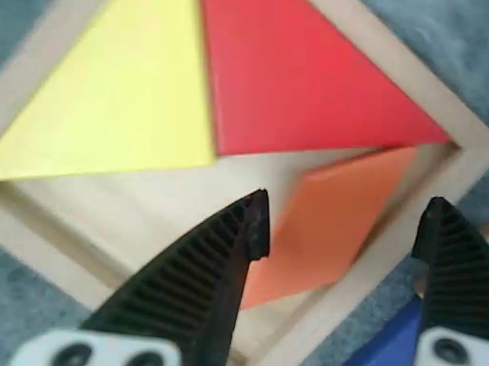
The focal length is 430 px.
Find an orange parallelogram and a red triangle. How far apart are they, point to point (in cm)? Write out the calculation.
Orange parallelogram: at (330, 220), depth ≈ 13.1 cm
Red triangle: at (281, 68), depth ≈ 12.2 cm
Gap across the image ≈ 4.7 cm
Depth gap = 13.1 - 12.2 = 0.9 cm
Straight-line distance = sqrt(gap across the image^2 + depth gap^2) = sqrt(4.7^2 + 0.9^2) = 4.8 cm
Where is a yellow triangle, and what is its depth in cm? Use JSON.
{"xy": [127, 107], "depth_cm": 12.2}
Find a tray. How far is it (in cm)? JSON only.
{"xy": [475, 157], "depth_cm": 13.1}
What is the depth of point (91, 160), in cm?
12.4
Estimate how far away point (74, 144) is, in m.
0.123
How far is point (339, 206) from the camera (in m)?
0.131
